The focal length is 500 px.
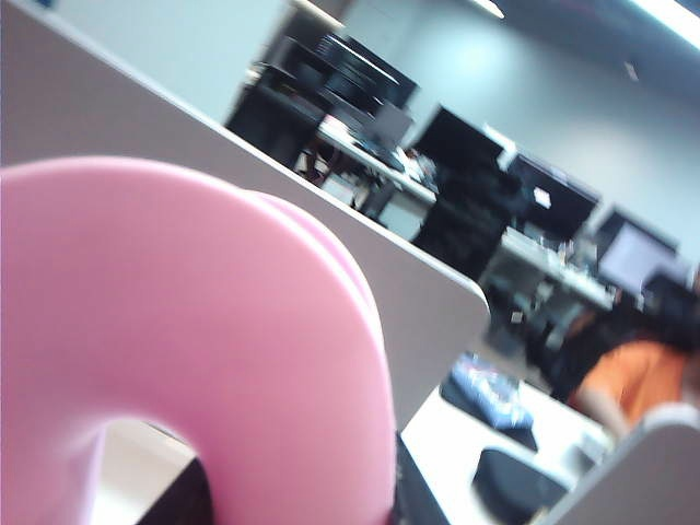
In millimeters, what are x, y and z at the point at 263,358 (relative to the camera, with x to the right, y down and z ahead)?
(-16, 17, 86)

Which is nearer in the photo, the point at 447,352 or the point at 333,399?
the point at 333,399

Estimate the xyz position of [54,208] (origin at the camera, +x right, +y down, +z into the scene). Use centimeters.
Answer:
(-4.7, -0.8, 7.8)

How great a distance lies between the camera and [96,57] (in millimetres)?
454

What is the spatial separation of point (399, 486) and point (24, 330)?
0.066 meters

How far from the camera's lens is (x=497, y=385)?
1.070 meters

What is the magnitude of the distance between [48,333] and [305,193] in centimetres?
40.7

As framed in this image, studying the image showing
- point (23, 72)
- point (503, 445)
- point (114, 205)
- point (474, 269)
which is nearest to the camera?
point (114, 205)

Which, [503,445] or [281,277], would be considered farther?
[503,445]

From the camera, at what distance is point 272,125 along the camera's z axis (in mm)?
2474

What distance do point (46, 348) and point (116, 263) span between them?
0.019 meters

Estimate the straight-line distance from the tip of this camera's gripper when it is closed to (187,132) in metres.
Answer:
0.432

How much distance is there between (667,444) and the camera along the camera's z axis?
0.532m

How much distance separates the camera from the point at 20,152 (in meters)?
0.489

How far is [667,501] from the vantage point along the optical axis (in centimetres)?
55.9

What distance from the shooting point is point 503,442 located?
97.5 centimetres

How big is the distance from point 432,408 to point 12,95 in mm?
800

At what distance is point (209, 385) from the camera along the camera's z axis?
3.33 inches

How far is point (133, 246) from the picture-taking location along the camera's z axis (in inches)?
3.15

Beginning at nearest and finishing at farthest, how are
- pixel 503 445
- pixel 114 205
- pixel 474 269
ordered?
pixel 114 205, pixel 503 445, pixel 474 269

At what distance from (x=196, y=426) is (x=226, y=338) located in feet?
0.054

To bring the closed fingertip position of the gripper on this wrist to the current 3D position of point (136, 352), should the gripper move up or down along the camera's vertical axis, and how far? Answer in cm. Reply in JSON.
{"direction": "up", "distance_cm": 2.2}

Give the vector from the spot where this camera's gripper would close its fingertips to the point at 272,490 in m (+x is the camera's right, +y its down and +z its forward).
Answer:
(-0.005, 0.002, -0.011)

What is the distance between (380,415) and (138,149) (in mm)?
460

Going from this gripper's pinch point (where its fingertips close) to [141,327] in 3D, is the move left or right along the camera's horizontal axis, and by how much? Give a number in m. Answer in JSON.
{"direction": "left", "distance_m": 0.026}

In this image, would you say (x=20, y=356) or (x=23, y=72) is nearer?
(x=20, y=356)

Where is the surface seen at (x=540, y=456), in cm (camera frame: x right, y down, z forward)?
(37.0, 39.3, 100.3)
